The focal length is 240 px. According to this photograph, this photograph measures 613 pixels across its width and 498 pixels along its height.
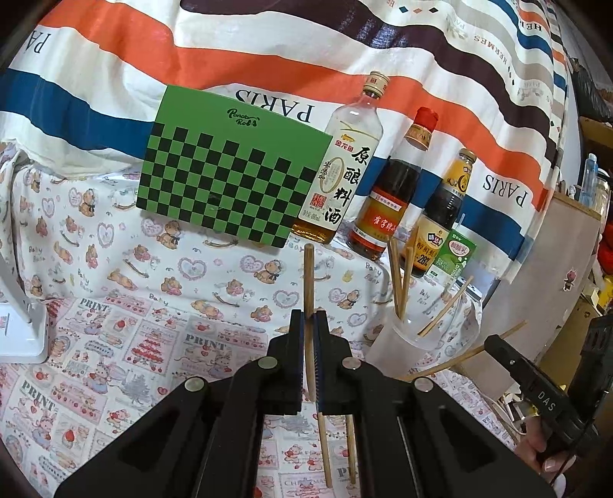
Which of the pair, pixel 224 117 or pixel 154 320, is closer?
pixel 224 117

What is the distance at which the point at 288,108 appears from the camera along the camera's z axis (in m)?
0.310

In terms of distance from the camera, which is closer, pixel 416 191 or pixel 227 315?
pixel 227 315

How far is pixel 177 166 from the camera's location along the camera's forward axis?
191 millimetres

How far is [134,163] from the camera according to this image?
0.809 feet

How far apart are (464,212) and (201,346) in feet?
1.716

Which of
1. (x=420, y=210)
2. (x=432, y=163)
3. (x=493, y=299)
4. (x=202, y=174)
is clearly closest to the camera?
(x=202, y=174)

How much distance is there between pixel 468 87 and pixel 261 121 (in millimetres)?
369

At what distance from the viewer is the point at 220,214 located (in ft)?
0.745

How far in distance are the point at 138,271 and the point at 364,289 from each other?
1.057ft

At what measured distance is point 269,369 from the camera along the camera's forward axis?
7.3 centimetres

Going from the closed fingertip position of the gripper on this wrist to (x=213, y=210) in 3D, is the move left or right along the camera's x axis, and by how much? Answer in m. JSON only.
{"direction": "left", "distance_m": 0.092}

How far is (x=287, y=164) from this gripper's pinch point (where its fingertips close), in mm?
150

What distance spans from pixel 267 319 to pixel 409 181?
292mm

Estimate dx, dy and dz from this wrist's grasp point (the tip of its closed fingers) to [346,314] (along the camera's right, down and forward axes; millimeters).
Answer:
(67, 58, 233)

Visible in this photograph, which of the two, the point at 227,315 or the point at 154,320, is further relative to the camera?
the point at 227,315

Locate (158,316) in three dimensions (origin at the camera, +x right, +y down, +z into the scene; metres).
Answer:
(-0.199, 0.082, 0.266)

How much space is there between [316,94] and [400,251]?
30.4 cm

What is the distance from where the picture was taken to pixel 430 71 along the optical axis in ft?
0.840

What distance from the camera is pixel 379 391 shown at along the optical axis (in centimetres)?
6.1

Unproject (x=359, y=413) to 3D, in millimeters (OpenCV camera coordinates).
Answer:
(16, 45, 55)

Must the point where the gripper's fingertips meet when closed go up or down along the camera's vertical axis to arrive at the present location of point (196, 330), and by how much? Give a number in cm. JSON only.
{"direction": "down", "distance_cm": 6.5}

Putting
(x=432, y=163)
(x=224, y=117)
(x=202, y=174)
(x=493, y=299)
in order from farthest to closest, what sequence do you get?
1. (x=493, y=299)
2. (x=432, y=163)
3. (x=202, y=174)
4. (x=224, y=117)

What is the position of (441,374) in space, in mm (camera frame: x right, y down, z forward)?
(273, 237, 371)

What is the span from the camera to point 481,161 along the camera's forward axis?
13.45 inches

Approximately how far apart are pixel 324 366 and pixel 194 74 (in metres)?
0.325

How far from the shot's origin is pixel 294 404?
0.209ft
